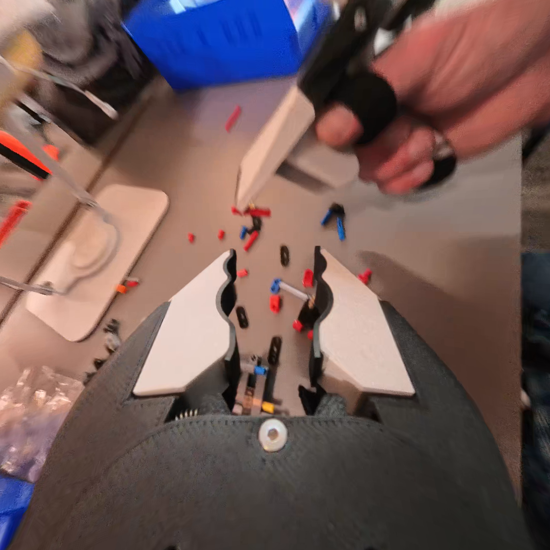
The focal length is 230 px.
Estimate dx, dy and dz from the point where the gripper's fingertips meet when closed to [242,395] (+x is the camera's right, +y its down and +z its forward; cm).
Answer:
(-2.6, 11.1, 3.2)

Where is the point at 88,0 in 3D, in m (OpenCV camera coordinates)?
(-0.315, -0.462, 0.389)

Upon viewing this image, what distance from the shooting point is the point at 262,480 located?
0.043 metres

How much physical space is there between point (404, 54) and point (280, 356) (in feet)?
0.677

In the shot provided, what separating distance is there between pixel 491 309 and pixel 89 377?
0.370 m

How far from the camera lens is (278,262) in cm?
23.3

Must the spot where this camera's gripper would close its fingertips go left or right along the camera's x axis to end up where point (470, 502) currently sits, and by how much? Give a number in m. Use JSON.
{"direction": "right", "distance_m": 0.036}

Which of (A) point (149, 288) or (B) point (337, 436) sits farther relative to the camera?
(A) point (149, 288)

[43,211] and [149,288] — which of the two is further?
[43,211]

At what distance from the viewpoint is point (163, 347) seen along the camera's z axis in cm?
7.3

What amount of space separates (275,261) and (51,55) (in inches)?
21.26

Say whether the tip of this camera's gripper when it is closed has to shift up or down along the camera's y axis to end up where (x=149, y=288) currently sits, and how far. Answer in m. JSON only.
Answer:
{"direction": "down", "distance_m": 0.032}

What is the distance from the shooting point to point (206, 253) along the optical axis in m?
0.269

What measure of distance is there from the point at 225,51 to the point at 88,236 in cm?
34.3

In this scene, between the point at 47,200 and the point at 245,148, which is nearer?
the point at 245,148

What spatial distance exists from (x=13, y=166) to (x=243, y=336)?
4.497m

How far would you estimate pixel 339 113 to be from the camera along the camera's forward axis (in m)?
0.117

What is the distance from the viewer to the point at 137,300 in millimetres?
275

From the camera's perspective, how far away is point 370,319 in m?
0.083

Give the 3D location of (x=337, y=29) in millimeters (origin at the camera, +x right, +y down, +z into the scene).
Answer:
(28, -109, 102)

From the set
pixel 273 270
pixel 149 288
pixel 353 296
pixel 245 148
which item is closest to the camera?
pixel 353 296

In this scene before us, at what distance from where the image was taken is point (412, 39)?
0.114 metres

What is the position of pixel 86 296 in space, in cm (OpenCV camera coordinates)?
(-24.7, 2.8, 30.3)

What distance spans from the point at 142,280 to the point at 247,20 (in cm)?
35.8

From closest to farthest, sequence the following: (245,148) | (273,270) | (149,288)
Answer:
(273,270) → (149,288) → (245,148)

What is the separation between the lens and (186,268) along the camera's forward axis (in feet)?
0.886

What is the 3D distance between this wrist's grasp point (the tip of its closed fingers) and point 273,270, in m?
0.081
